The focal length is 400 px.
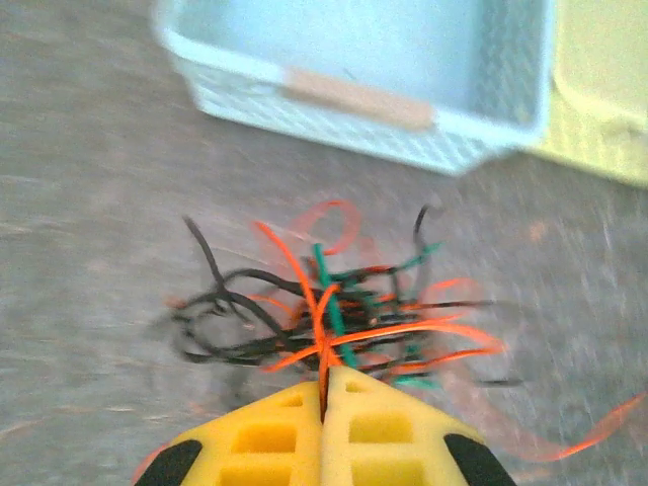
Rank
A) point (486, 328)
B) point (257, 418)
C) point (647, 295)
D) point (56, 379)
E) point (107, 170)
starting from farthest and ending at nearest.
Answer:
1. point (647, 295)
2. point (486, 328)
3. point (107, 170)
4. point (56, 379)
5. point (257, 418)

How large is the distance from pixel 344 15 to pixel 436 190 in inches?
5.99

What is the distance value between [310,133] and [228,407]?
0.600 feet

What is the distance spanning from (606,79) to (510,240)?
0.17m

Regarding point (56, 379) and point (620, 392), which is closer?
point (56, 379)

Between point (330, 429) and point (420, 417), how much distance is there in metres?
0.01

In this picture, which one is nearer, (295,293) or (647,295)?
(295,293)

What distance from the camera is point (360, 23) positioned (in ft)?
1.00

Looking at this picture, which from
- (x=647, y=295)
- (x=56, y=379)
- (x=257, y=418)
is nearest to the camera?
(x=257, y=418)

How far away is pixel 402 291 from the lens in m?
0.27

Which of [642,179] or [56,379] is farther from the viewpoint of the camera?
[642,179]

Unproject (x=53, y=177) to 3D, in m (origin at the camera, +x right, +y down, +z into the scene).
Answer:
(-0.169, -0.042, 0.251)

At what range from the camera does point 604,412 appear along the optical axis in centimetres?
28.1

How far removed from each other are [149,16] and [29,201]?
153 millimetres

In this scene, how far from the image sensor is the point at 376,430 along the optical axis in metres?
0.07

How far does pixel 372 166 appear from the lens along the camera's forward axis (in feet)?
0.94

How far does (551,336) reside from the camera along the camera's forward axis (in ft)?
0.94

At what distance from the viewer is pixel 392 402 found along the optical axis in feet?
0.23

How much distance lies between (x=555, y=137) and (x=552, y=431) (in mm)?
206

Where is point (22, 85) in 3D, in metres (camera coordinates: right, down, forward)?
(-0.194, -0.104, 0.259)

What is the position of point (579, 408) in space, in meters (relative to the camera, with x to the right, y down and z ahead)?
(0.184, 0.116, 0.278)

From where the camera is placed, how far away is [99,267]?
0.25 meters

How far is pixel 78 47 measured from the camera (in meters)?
0.27
